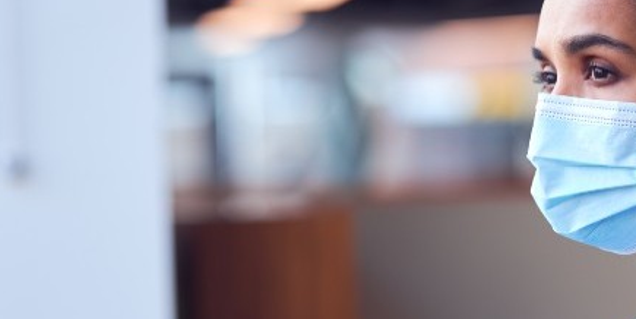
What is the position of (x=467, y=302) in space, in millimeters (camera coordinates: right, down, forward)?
(344, 329, 2523)

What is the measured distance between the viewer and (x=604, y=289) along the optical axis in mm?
2417

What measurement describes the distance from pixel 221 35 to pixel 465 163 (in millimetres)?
2595

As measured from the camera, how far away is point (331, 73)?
1078 cm

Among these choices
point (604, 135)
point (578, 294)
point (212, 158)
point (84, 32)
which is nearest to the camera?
point (604, 135)

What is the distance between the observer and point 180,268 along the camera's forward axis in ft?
8.29

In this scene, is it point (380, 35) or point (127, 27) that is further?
point (380, 35)

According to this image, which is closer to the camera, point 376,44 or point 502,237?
point 502,237

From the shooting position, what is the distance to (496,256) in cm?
251

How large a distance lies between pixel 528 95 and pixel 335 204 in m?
6.82

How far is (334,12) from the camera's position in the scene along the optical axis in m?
10.2

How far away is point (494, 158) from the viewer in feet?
31.3

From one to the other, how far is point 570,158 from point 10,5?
1039mm

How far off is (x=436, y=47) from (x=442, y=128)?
779 millimetres

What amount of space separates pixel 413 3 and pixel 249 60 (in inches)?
93.2

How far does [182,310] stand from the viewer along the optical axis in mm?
2525

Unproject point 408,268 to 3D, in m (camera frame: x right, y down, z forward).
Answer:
(0.21, 0.25, 2.55)

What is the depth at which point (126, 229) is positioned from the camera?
1.82 m

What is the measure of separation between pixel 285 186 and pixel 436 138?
183 cm

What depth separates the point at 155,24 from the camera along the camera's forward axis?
1.82m

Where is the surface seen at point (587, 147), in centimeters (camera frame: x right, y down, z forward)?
(27, -1, 110)

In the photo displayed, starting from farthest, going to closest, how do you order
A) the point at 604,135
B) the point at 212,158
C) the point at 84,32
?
the point at 212,158, the point at 84,32, the point at 604,135

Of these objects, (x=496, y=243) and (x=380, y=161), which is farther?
(x=380, y=161)
